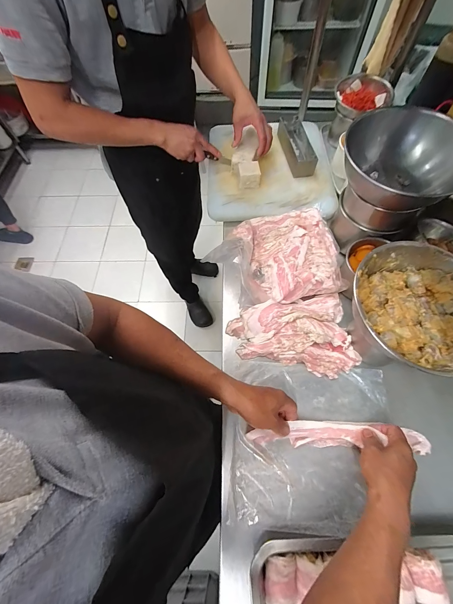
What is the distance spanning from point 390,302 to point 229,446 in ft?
1.186

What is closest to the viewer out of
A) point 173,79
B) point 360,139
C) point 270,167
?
point 360,139

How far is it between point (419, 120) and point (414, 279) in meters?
0.285

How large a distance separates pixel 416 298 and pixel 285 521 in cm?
41.9

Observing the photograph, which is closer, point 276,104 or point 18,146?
point 276,104

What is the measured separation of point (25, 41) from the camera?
0.405 m

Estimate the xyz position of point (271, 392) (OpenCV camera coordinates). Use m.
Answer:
(0.071, 0.144, 0.396)

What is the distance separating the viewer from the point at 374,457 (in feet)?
1.130

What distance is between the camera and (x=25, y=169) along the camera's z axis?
6.847 ft

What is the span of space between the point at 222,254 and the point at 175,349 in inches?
10.93

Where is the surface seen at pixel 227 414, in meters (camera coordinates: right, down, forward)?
(0.001, 0.202, 0.449)

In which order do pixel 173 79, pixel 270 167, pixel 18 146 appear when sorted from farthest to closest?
pixel 18 146
pixel 270 167
pixel 173 79

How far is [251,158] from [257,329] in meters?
0.473

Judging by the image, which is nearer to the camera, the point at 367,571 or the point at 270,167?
the point at 367,571

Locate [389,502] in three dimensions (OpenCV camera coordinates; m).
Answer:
(0.198, 0.244, 0.303)

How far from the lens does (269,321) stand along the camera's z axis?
500 millimetres

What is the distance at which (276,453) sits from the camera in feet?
1.402

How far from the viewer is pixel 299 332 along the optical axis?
0.489m

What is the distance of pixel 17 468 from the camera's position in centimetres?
11.9

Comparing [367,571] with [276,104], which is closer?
[367,571]

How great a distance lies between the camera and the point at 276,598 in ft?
1.084

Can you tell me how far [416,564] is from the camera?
0.335 metres

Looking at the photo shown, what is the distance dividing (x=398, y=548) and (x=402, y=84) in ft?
7.004
